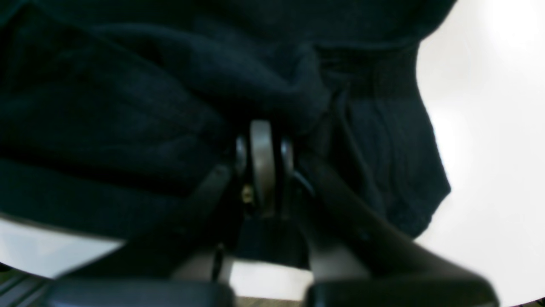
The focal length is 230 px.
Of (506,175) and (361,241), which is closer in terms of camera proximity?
(361,241)

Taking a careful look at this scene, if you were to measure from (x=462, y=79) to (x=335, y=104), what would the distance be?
0.073 metres

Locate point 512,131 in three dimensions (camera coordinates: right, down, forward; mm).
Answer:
(132, -12, 126)

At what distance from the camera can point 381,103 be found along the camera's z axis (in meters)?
0.124

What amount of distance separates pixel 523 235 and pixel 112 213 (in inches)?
8.95

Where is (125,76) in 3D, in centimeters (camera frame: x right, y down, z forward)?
(-7.3, -3.8, 11.5)

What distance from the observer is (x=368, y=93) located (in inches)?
4.88

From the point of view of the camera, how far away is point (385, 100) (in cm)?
12.4

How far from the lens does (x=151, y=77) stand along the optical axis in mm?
115

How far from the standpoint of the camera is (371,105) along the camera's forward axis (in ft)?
0.406

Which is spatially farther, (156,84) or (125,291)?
(156,84)

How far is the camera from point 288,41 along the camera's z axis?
121 millimetres

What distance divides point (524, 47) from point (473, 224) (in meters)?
0.100

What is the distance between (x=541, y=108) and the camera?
0.126 metres

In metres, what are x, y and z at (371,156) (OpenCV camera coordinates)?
(0.052, 0.001, 0.123)

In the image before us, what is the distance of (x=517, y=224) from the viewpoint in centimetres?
13.0

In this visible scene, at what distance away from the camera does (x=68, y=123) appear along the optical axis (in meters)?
0.115

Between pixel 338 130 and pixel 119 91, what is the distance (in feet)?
0.366

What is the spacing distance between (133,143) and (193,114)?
1.32 inches

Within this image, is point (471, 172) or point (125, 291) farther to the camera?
point (471, 172)

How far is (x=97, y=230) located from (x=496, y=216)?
0.709ft
